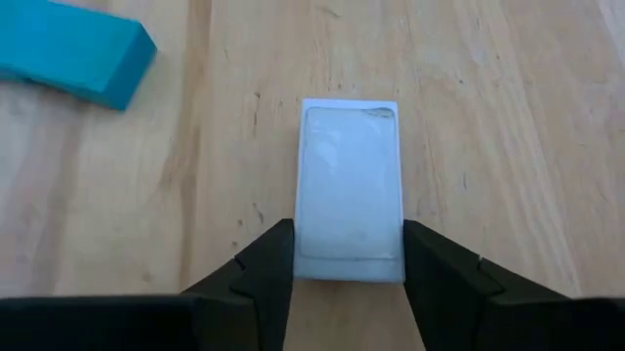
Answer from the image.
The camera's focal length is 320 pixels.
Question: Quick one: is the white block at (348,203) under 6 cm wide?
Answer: Yes

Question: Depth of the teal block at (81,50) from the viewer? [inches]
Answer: 4.7 in

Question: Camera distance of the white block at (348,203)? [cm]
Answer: 9.9 cm

